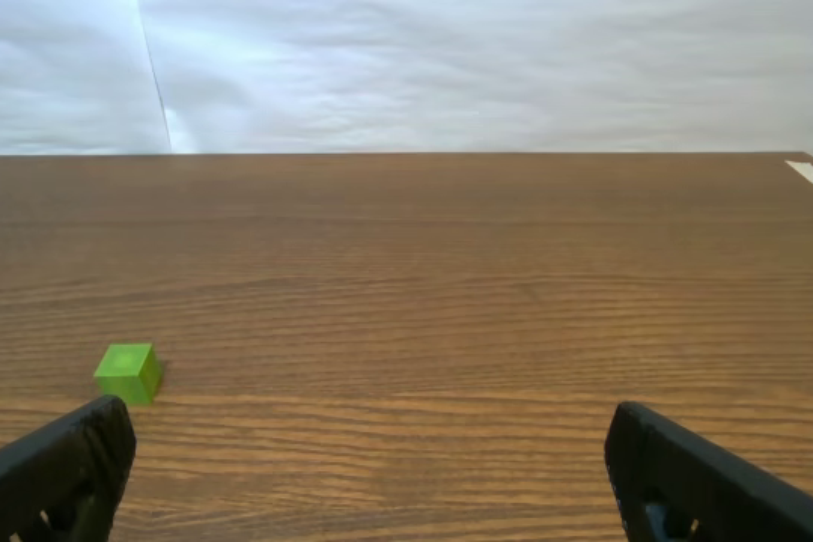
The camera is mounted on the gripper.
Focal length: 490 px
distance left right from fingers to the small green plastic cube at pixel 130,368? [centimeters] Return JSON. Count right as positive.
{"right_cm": -14.3}
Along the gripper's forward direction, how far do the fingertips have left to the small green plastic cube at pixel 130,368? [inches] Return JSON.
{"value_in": 6.1}
